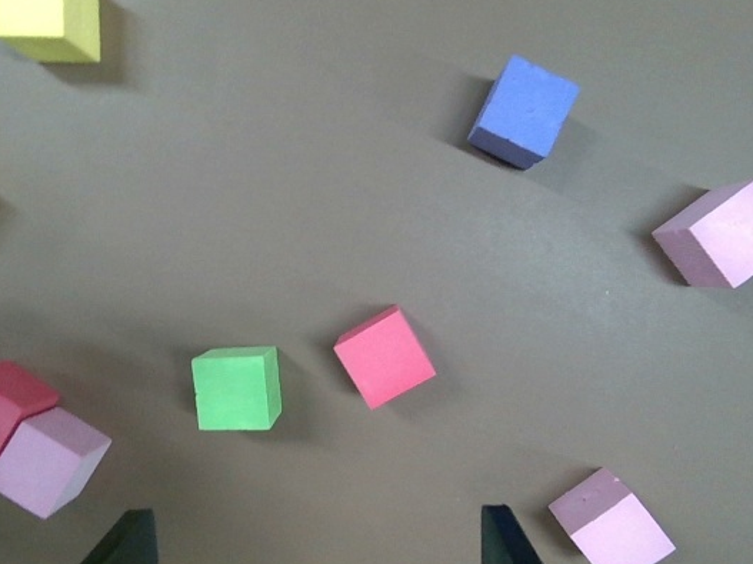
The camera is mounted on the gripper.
Would a left-to-right scan of this photo reach the pink cube at (735, 230) before the pink block at (383, 356)?

no

From the camera's view, which side of the green block at (236, 380) should you push, left or right, to slide it away from the pink block at (383, 356)?

right

If the pink cube at (735, 230) gets towed away from the middle of the image, which side goes last, left or right?

left

Should a person facing the camera turn left to look at the green block at (236, 380)?

no

